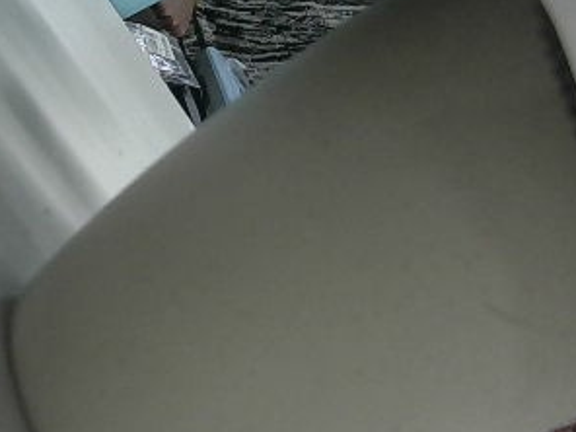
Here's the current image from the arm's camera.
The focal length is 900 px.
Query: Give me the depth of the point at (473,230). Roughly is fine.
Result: 11 cm.
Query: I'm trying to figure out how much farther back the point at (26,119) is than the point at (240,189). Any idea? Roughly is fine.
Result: 10 cm.
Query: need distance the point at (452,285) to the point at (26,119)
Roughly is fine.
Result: 15 cm.
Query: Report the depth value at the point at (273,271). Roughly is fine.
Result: 12 cm.
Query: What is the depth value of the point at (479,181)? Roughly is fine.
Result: 10 cm.
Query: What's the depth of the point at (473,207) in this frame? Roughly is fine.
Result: 10 cm.
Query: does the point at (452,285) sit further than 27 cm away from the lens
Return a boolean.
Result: False
